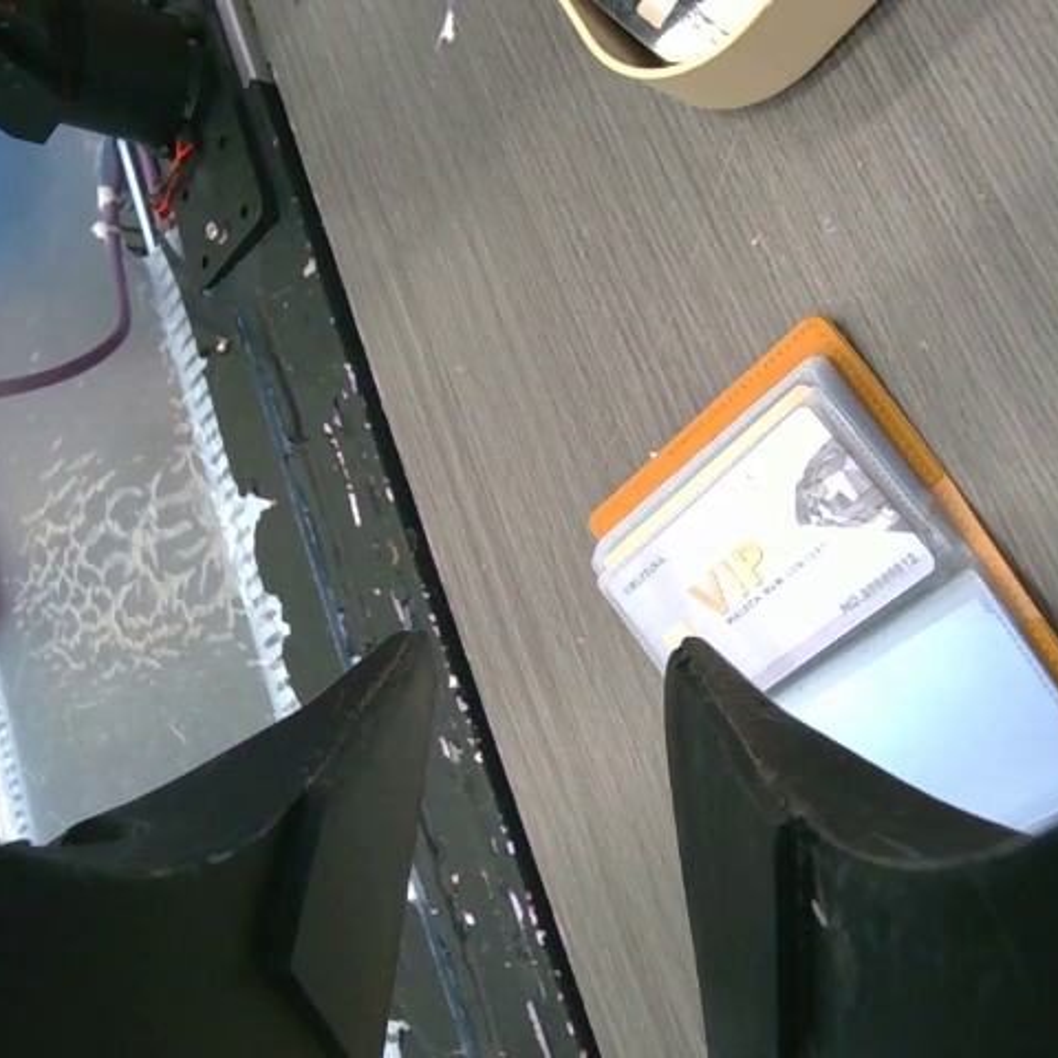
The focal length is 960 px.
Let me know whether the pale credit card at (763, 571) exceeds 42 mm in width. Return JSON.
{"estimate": true}

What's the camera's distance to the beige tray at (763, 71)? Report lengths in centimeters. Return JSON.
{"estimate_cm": 25.4}

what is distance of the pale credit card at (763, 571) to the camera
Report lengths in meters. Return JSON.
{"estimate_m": 0.264}

